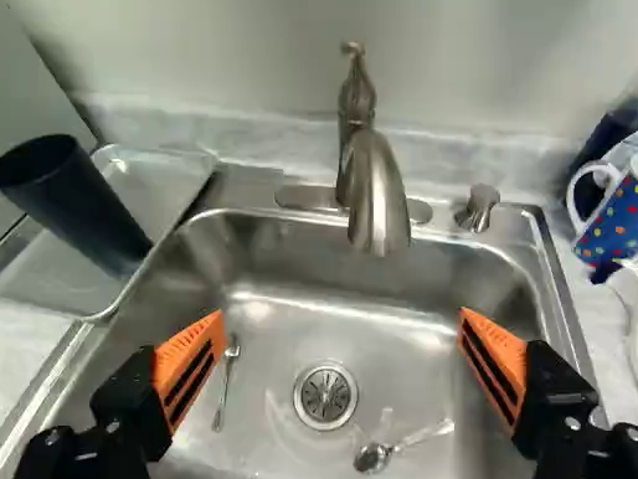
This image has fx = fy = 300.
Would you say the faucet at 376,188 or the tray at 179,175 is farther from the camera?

The tray.

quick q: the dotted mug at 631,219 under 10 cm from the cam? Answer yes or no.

No.

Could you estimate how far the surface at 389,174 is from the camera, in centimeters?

23 cm.

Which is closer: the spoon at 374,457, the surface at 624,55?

The surface at 624,55.

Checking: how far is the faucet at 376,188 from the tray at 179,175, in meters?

0.45 m.

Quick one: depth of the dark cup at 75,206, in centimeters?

34 cm.

